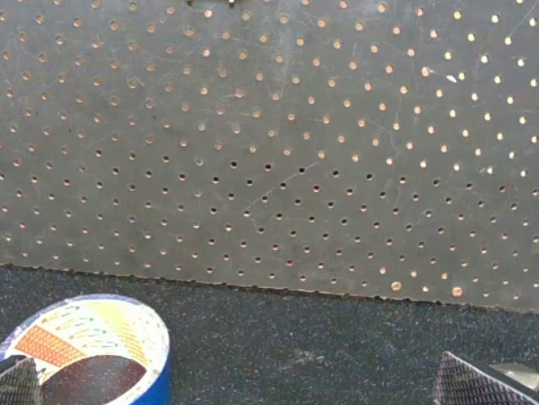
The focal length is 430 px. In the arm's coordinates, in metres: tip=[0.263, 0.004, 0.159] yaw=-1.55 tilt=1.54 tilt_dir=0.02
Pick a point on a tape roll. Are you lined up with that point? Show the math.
Tape roll: pixel (101, 325)
Spot straight below the gripper: below the picture
Gap right in the picture: about -0.080 m
Gap up in the picture: about 0.131 m
Picture right, in the arm's axes = (cos(yaw), sin(yaw)) = (cos(-1.55), sin(-1.55)) = (0.021, -1.000)
Picture up, in the arm's axes = (-sin(yaw), cos(yaw)) = (1.000, 0.021)
Move = gap right * picture right + gap up * picture up = -0.080 * (0.021, -1.000) + 0.131 * (1.000, 0.021) = (0.129, 0.083) m
Goal = tip + move = (0.263, 0.004) + (0.129, 0.083) = (0.392, 0.087) m
Length of the move = sqrt(0.129^2 + 0.083^2) = 0.153 m
Lined up (within 0.02 m)? 0.153 >= 0.02, so no
